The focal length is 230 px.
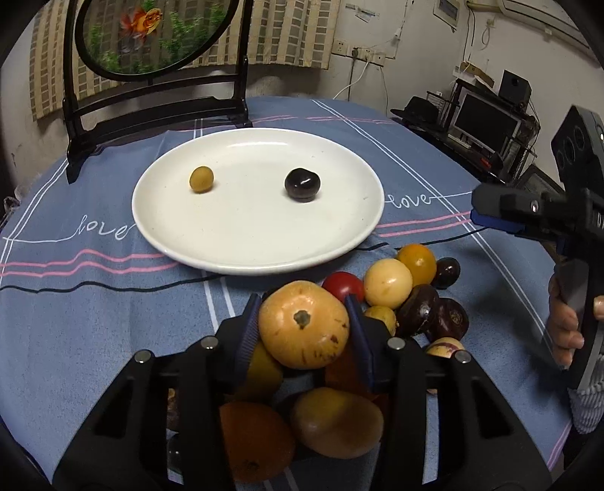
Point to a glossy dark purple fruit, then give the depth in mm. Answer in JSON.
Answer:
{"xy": [302, 184], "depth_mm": 223}

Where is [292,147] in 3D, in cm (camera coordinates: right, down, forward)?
(-1.3, -12.8, 30.6)

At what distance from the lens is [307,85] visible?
3.165 ft

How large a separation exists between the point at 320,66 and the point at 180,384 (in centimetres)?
110.3

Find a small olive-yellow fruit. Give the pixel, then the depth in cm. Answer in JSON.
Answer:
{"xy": [201, 179], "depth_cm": 22.0}

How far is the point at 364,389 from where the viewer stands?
0.301 feet

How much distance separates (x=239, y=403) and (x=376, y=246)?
17.8cm

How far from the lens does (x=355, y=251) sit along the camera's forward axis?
0.206m

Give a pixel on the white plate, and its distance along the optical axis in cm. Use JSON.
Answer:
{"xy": [261, 246], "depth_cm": 19.0}

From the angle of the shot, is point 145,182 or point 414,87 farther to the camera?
point 414,87

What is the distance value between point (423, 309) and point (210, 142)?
1.007ft

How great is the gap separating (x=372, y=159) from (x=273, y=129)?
16.1 centimetres

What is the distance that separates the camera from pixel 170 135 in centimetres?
34.2

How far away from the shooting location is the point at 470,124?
3.463ft

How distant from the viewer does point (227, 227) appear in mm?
200

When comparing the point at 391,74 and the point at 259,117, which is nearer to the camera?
the point at 259,117

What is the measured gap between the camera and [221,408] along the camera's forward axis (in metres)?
0.080

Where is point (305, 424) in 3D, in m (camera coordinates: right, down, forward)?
(0.002, 0.079, 0.076)

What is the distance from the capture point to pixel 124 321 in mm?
121

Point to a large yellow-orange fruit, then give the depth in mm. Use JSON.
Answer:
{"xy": [304, 324], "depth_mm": 95}

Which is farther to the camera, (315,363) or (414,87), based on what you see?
(414,87)
